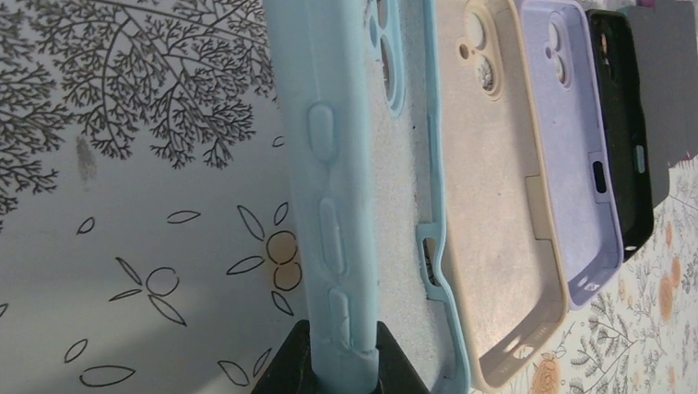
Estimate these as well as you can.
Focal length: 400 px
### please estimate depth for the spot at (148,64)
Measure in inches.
3.4 inches

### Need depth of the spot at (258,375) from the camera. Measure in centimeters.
10.1 centimeters

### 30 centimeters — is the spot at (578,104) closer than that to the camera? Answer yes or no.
Yes

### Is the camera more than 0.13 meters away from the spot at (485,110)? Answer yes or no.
Yes

